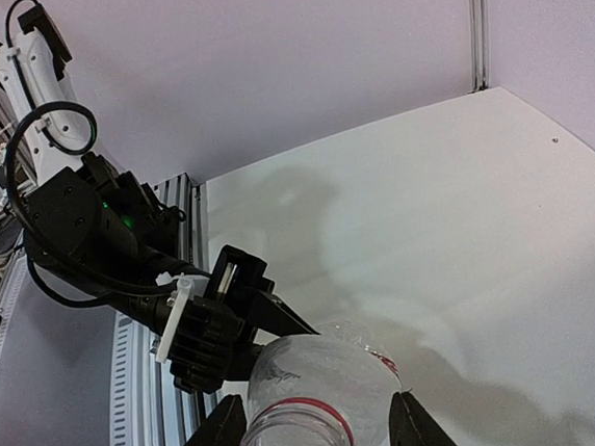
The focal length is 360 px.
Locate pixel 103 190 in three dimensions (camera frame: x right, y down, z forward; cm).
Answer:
(-16.0, -2.7, 26.2)

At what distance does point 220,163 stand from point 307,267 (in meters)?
0.387

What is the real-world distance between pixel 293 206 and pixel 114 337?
0.354 m

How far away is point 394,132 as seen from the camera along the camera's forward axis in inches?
25.60

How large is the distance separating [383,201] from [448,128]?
0.235 metres

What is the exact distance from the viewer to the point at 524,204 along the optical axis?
44.4 centimetres

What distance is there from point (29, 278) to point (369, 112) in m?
0.880

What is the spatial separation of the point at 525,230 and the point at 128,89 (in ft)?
2.337

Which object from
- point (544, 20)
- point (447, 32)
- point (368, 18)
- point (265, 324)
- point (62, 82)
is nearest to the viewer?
point (265, 324)

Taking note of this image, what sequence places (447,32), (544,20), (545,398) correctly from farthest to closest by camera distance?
(447,32) > (544,20) > (545,398)

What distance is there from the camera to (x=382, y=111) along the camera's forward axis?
768mm

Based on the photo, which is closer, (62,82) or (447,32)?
(62,82)

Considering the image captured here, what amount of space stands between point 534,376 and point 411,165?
38.5cm

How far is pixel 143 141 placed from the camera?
676mm

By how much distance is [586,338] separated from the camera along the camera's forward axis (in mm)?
288

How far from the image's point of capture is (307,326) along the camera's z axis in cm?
21.9

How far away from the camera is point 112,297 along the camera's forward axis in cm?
22.4

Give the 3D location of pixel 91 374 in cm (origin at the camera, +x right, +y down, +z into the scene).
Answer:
(-31.1, 22.4, 43.6)

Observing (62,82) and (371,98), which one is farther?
(371,98)

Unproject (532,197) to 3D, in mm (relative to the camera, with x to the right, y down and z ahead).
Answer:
(349, -40, 449)

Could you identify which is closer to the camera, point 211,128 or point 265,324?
point 265,324

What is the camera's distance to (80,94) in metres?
0.569

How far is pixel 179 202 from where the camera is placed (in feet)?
2.211
